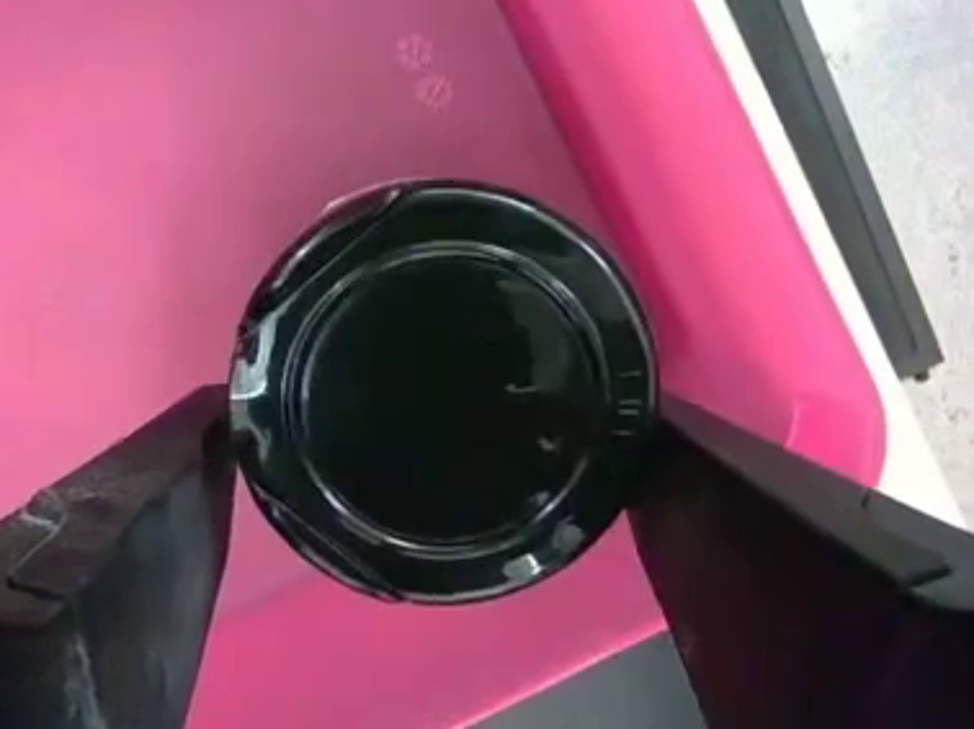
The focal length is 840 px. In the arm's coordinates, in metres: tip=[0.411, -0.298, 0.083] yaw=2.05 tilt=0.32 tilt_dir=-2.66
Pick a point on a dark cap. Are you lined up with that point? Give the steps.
Dark cap: pixel (441, 390)
Going straight down, the gripper lands at: (447, 425)
Gap right in the image ~ -0.003 m
Gap up in the image ~ 0.008 m
Image right, in the arm's axes = (cos(yaw), sin(yaw)) = (cos(2.05), sin(2.05)) = (-0.461, 0.887)
Image up, in the arm's axes = (-sin(yaw), cos(yaw)) = (-0.887, -0.461)
Move = gap right * image right + gap up * image up = -0.003 * (-0.461, 0.887) + 0.008 * (-0.887, -0.461) = (-0.006, -0.006) m
New position = tip + move = (0.411, -0.298) + (-0.006, -0.006) = (0.405, -0.304) m
Distance to move = sqrt((-0.006)**2 + (-0.006)**2) = 0.008 m
Lined up (within 0.02 m)? 0.008 < 0.02, so yes
